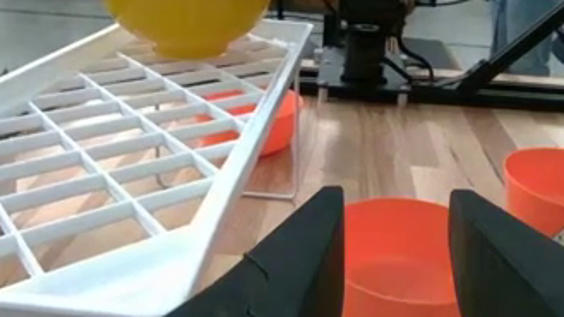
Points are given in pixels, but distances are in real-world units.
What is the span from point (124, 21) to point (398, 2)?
435mm

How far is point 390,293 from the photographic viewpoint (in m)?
0.380

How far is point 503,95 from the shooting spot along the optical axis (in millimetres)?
714

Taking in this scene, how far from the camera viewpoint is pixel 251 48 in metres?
0.367

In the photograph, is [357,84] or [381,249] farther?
[357,84]

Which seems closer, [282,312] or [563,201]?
[282,312]

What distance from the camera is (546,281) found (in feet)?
0.219

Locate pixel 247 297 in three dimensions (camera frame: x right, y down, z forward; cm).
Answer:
(-0.4, 1.6, 6.6)

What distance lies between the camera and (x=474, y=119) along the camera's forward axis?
65.8cm

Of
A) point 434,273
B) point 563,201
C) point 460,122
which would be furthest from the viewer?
point 460,122

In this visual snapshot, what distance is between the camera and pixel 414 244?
41.4cm

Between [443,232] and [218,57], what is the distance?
20.6 cm

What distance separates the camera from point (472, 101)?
710 millimetres

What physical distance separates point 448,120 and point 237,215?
1.064 feet

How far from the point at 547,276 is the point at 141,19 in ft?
1.015

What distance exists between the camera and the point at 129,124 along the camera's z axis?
10.21 inches

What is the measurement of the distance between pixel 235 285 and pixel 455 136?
1.876 ft

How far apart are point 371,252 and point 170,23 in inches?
8.38

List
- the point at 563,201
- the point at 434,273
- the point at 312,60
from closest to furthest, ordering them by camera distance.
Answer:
the point at 434,273 < the point at 563,201 < the point at 312,60

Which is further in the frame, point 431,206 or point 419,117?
point 419,117

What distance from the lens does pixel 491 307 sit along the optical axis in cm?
8.1

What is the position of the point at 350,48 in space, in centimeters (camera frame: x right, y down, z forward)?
(9.2, -14.6, 72.5)

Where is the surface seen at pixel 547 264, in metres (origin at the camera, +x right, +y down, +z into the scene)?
(0.035, 0.014, 0.071)
